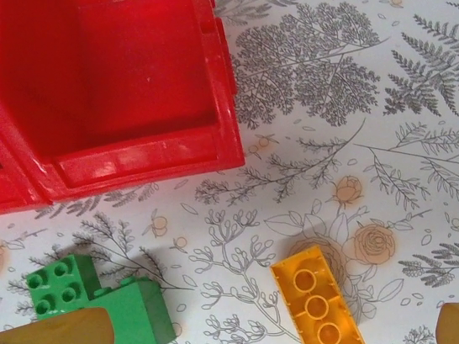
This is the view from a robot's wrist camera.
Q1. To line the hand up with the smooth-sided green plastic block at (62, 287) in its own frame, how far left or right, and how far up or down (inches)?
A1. Go 4.9 in left and 2.3 in down.

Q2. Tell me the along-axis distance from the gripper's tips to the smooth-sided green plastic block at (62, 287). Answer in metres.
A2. 0.085 m more.

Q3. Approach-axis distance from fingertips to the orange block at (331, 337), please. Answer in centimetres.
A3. 6.4 cm or so.

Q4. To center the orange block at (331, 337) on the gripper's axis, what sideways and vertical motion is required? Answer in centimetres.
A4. You'd move 3.3 cm right and 7.7 cm down.

